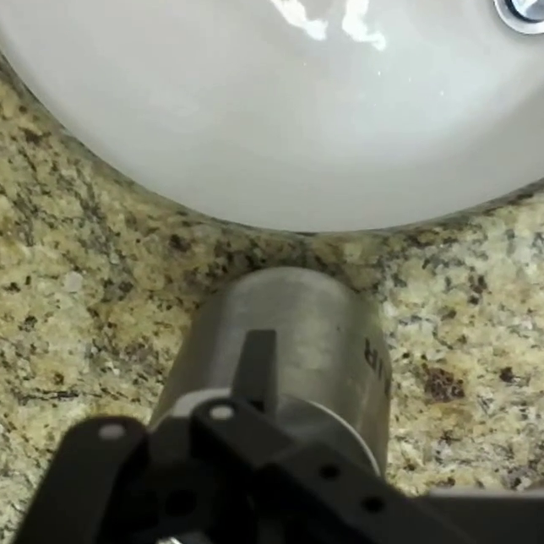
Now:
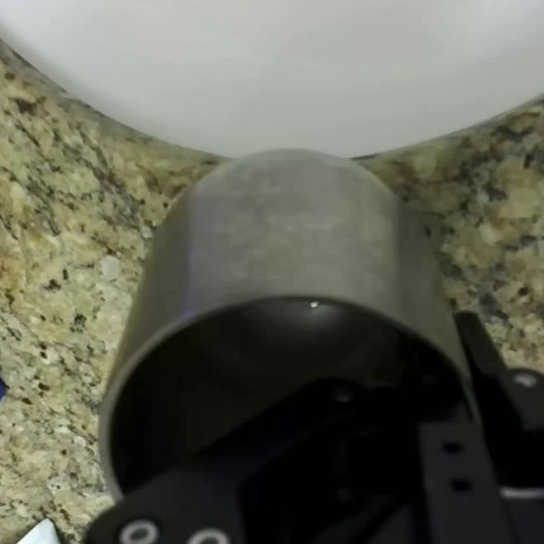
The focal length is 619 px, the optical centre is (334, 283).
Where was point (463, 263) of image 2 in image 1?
[368, 326]
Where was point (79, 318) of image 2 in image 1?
[31, 319]
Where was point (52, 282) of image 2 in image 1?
[13, 285]
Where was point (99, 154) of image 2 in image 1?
[89, 189]
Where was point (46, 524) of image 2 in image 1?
out of view
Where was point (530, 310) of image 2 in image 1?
[408, 370]
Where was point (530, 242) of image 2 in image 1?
[417, 321]
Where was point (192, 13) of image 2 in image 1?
[196, 102]
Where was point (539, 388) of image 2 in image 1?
on the gripper
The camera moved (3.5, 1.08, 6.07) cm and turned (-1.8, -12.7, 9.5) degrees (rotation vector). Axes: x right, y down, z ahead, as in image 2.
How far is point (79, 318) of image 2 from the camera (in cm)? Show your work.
In image 1: (31, 319)
Lens distortion: small
Corrected for the turn = (31, 319) rotated by (1.8, 12.7, -9.5) degrees = (194, 332)
Disparity in x = 194 - 79 = 115 px
Pixels from centre = 194 - 334 = -140 px
Depth = (focal length * move right - pixels from centre * move ahead) / disparity = (619 * 3.5 - (-140) * 6.07) / 115 = (2166.5 - (-849.8)) / 115 = 3016.3 / 115 = 26.2 cm
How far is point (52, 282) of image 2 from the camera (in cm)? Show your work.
In image 1: (13, 285)
Lens distortion: small
Corrected for the turn = (13, 285) rotated by (1.8, 12.7, -9.5) degrees = (174, 304)
Disparity in x = 174 - 52 = 122 px
Pixels from centre = 174 - 334 = -160 px
Depth = (focal length * move right - pixels from centre * move ahead) / disparity = (619 * 3.5 - (-160) * 6.07) / 122 = (2166.5 - (-971.2)) / 122 = 3137.7 / 122 = 25.7 cm
